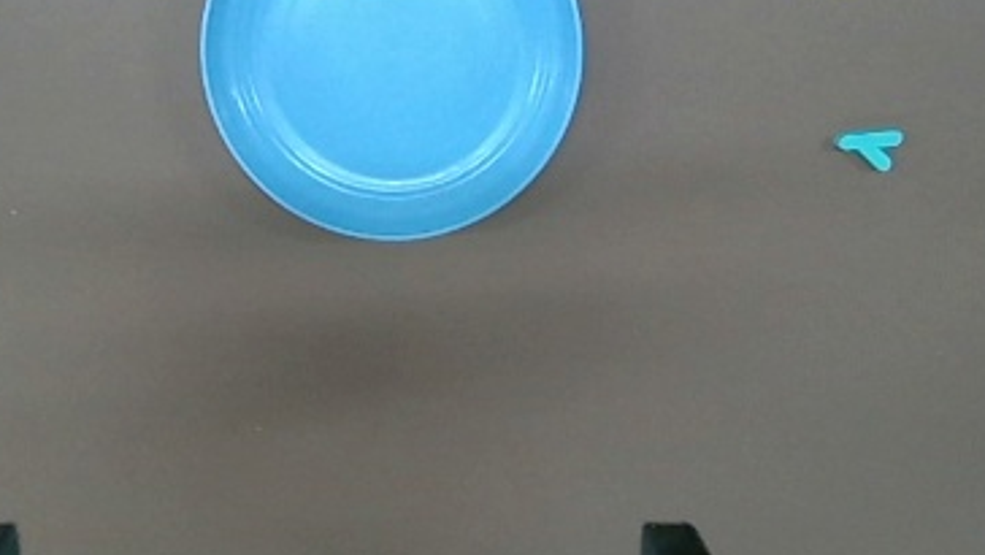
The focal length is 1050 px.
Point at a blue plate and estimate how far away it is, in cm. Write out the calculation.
Pixel: (393, 52)
Edge pixels: (201, 50), (583, 50)
Span in pixels = 583 - 201 = 382 px
Actual span ≈ 19.7 cm
Distance from the camera = focal length · actual span / span in pixels = 1050 · 19.7 / 382 = 54.1 cm
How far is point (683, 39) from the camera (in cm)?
56.6
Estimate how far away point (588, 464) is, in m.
0.61
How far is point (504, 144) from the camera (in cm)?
56.5
